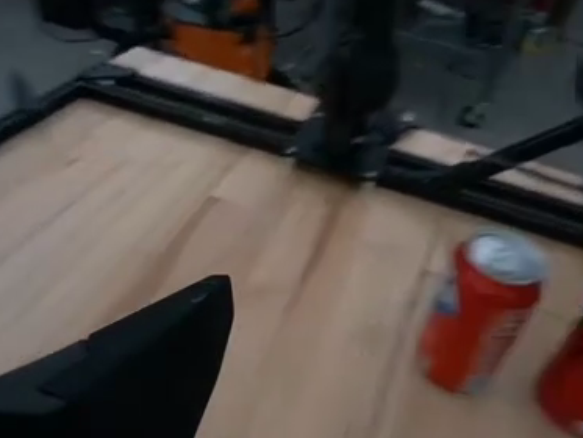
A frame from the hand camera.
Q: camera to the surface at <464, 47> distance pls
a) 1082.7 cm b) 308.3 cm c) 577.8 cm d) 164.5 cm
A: b
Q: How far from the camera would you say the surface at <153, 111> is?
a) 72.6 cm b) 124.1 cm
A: a
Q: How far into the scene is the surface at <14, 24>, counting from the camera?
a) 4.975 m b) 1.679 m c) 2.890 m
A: c
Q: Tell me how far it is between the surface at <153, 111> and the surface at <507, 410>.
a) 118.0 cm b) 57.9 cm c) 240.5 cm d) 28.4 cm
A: b
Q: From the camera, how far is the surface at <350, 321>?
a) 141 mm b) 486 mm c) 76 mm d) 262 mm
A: b
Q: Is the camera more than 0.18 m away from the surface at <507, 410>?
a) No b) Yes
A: b
